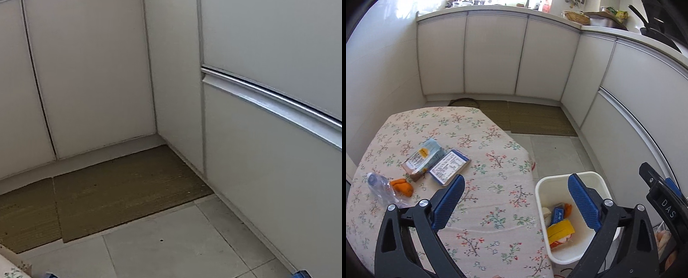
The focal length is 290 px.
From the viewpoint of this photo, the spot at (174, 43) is 0.789 meters away.
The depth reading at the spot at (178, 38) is 0.767 meters.
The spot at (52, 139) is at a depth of 0.976 meters.
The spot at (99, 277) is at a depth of 0.626 meters.
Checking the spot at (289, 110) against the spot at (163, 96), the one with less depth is the spot at (289, 110).
